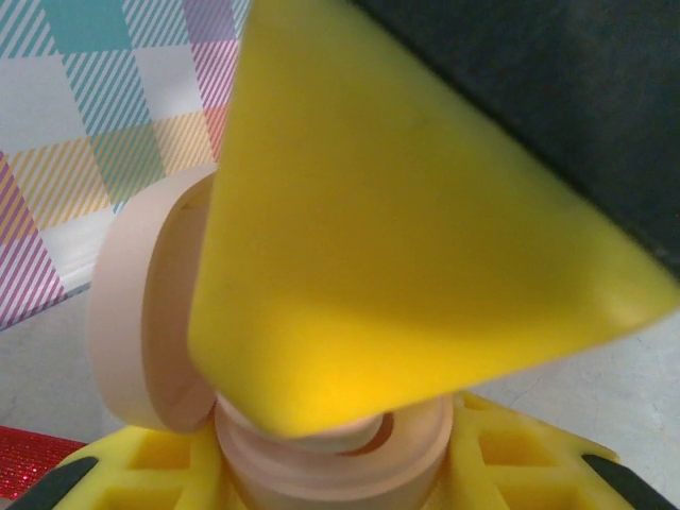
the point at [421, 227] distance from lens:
2.9 centimetres.
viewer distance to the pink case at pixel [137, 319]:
4.8 centimetres.
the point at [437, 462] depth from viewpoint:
6.0 centimetres.
